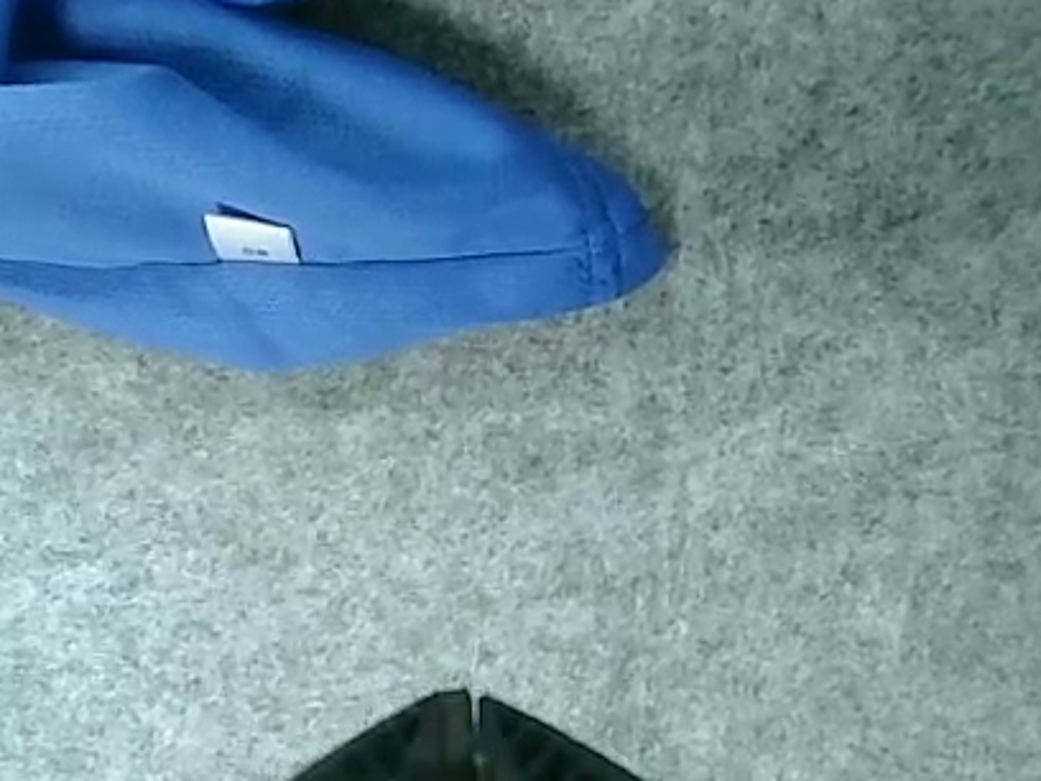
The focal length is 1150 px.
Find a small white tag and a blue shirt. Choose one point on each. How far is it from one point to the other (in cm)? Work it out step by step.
Small white tag: pixel (251, 241), depth ≈ 19.2 cm
Blue shirt: pixel (241, 141), depth ≈ 17.8 cm
Offset across the image ≈ 1.2 cm
Depth offset = 19.2 − 17.8 = 1.4 cm
Straight-line distance = √(offset across the image² + depth offset²) = √(1.2² + 1.4²) = 1.8 cm
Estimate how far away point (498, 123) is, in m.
0.19
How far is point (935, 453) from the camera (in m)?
0.22
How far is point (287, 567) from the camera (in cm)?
24.2
